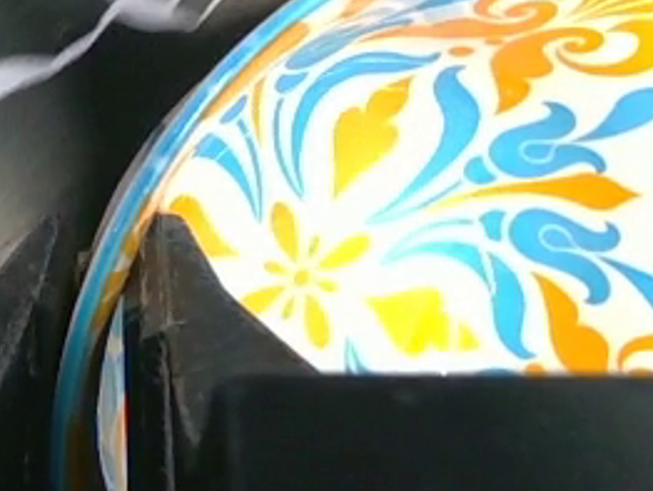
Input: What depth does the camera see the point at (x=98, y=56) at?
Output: approximately 18 centimetres
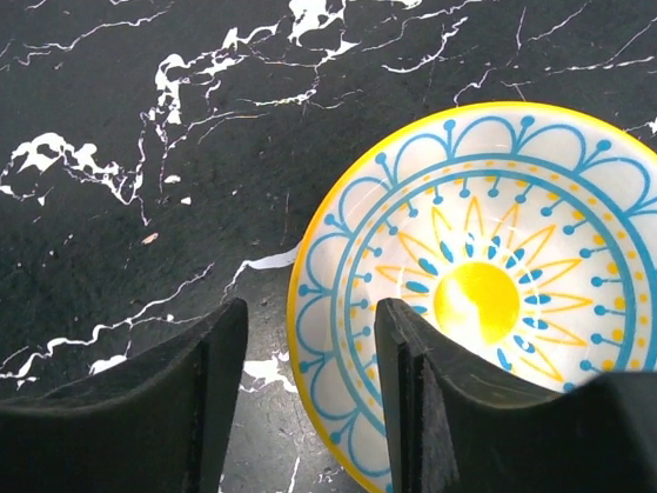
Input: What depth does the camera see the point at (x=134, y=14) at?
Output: approximately 21 centimetres
